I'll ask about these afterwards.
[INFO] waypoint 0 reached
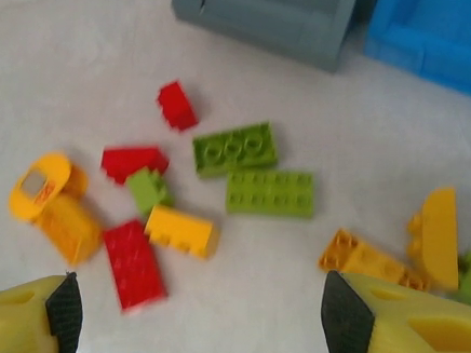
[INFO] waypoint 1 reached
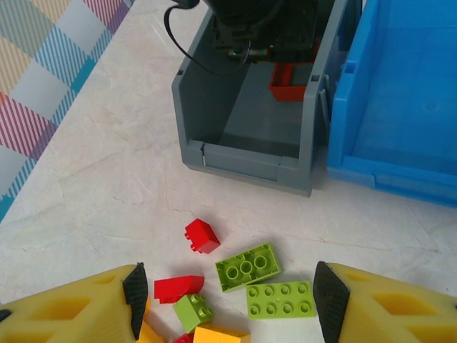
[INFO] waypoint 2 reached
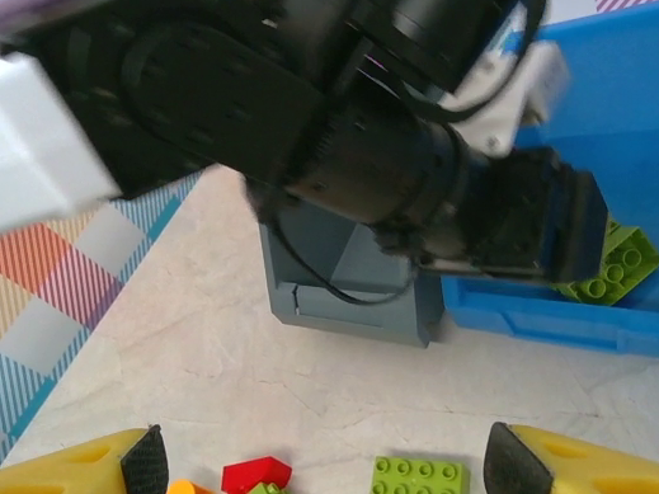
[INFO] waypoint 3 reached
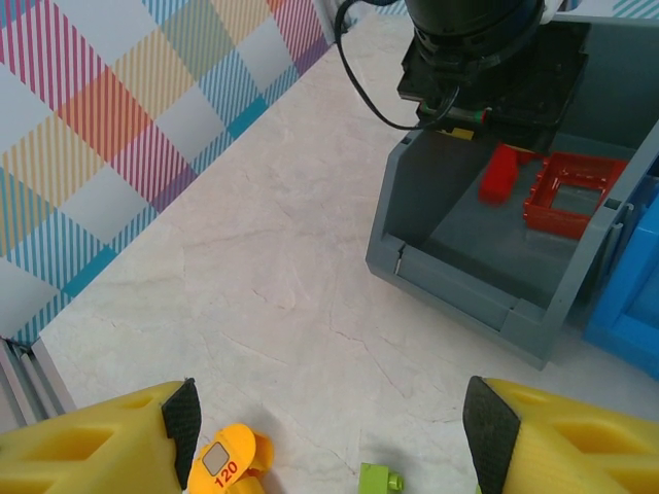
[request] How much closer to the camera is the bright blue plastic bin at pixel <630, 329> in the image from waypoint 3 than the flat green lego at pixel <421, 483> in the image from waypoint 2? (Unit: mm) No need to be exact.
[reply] 95 millimetres
